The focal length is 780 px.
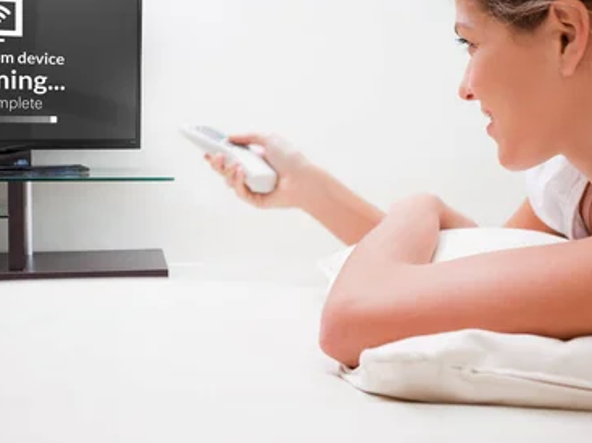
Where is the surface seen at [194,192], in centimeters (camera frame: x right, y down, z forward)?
(-42, -12, 326)

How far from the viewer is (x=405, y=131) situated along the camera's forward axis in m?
3.43

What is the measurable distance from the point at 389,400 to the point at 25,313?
0.47 m

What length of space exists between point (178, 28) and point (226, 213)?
0.79 m

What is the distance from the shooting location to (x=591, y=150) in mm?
885

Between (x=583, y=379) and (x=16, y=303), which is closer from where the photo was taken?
(x=583, y=379)

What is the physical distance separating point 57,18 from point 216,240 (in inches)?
43.0

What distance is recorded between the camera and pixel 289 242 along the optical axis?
11.1 feet

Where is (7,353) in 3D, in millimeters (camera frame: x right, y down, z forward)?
(-279, 128, 763)

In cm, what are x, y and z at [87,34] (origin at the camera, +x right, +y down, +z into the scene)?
(-77, -70, 289)

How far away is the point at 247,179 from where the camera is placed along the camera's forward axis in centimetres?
125

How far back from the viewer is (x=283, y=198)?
130 cm

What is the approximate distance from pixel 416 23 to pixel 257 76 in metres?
0.75

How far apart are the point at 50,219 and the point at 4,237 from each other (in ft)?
0.68

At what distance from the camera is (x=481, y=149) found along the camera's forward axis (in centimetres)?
351

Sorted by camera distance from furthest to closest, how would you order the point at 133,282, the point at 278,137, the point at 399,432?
1. the point at 278,137
2. the point at 133,282
3. the point at 399,432

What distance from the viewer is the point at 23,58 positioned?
2.86 m

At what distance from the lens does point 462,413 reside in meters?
0.64

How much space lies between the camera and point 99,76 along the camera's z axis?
115 inches

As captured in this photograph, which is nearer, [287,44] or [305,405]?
[305,405]

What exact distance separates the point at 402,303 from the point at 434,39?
288 centimetres

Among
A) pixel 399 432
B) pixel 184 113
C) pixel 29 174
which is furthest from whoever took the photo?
pixel 184 113

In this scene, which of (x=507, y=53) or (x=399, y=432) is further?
(x=507, y=53)
